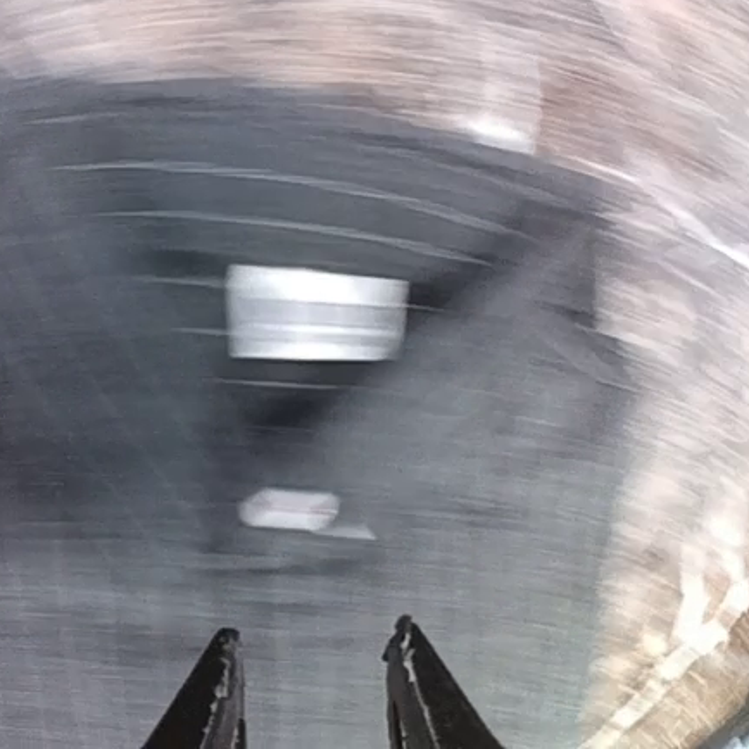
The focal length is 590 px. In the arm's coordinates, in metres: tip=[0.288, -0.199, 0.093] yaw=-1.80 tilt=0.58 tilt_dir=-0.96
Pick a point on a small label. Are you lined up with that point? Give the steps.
Small label: at (287, 313)
Going straight down, the gripper lands at: (206, 523)
Offset right in the image ≈ 0.027 m
Offset up in the image ≈ 0.062 m
Image right, in the arm's axes = (cos(yaw), sin(yaw)) = (cos(-1.80), sin(-1.80)) = (-0.227, -0.974)
Image up, in the arm's axes = (-sin(yaw), cos(yaw)) = (0.974, -0.227)
Move = offset right × image right + offset up × image up = 0.027 × (-0.227, -0.974) + 0.062 × (0.974, -0.227) = (0.054, -0.040) m
New position = tip + move = (0.288, -0.199) + (0.054, -0.040) = (0.342, -0.239) m
Length of the move = √(0.054² + (-0.040)²) = 0.067 m
Lined up (within 0.02 m)? 0.067 ≥ 0.02, so no
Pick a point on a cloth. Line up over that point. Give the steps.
Cloth: at (26, 437)
Going straight down, the gripper lands at: (206, 523)
Offset right in the image ≈ -0.050 m
Offset up in the image ≈ 0.028 m
Image right, in the arm's axes = (cos(yaw), sin(yaw)) = (cos(-1.80), sin(-1.80)) = (-0.227, -0.974)
Image up, in the arm's axes = (-sin(yaw), cos(yaw)) = (0.974, -0.227)
Move = offset right × image right + offset up × image up = -0.050 × (-0.227, -0.974) + 0.028 × (0.974, -0.227) = (0.039, 0.042) m
New position = tip + move = (0.288, -0.199) + (0.039, 0.042) = (0.327, -0.157) m
Length of the move = √(0.039² + 0.042²) = 0.057 m
Lined up before moving (within 0.02 m)? 0.057 ≥ 0.02, so no
